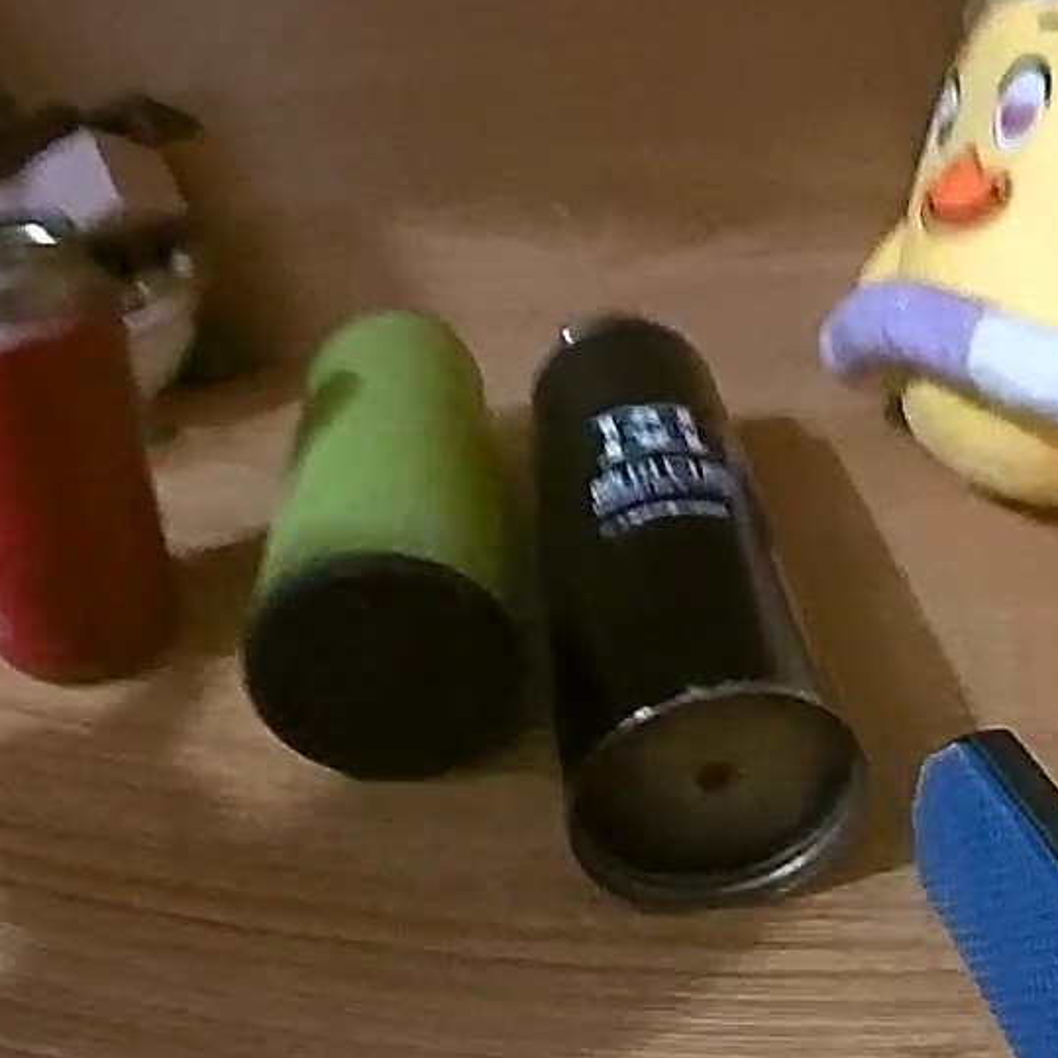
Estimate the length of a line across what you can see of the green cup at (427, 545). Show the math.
Physical size ≈ 6.3 cm
Edge pixels: (264, 545), (521, 545)
Size in pixels = 521 − 264 = 257 px
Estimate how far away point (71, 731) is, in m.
0.323
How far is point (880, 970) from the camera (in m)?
0.221
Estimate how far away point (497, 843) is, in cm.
27.2
